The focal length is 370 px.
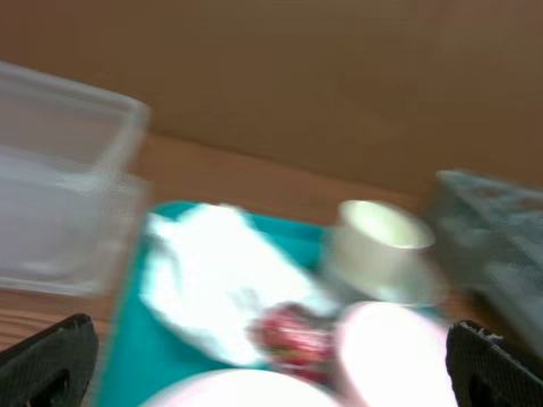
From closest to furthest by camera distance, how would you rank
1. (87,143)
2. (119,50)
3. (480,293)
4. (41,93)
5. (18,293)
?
(18,293), (41,93), (87,143), (480,293), (119,50)

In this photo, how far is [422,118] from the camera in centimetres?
62.5

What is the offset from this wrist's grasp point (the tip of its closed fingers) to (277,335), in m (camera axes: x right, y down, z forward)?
(0.005, 0.066, 0.184)

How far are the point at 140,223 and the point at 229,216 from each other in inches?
3.49

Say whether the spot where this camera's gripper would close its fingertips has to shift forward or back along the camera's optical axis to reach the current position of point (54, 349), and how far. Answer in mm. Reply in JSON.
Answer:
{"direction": "back", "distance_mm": 18}

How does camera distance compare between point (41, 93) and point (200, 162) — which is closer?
point (41, 93)

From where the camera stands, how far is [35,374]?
7.2 cm

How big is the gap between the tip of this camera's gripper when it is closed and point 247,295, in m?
0.207

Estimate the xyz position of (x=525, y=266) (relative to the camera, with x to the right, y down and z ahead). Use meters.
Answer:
(0.275, 0.068, 0.392)

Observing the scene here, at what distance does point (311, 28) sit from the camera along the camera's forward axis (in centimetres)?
52.8

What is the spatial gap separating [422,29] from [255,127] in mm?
292

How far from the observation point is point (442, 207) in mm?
513

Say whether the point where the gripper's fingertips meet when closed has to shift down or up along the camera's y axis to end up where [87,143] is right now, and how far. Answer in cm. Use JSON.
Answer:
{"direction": "up", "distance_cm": 10.0}

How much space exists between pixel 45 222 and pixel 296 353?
20.4 cm

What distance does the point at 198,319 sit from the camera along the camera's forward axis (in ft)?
0.926

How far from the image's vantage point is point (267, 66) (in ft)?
1.806

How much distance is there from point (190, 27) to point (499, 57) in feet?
1.591

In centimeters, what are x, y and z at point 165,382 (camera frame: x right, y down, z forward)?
(-7.1, 12.1, 24.7)

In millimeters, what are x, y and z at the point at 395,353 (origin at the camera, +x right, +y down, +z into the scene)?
(95, 114, 278)

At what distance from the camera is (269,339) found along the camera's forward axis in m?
0.281

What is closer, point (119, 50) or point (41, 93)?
point (41, 93)

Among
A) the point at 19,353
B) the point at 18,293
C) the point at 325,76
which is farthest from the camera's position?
the point at 325,76

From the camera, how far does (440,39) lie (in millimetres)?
556

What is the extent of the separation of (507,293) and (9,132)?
56.8 cm

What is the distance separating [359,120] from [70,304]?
1.639ft

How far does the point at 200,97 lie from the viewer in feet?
1.856

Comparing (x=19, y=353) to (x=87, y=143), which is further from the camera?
(x=87, y=143)
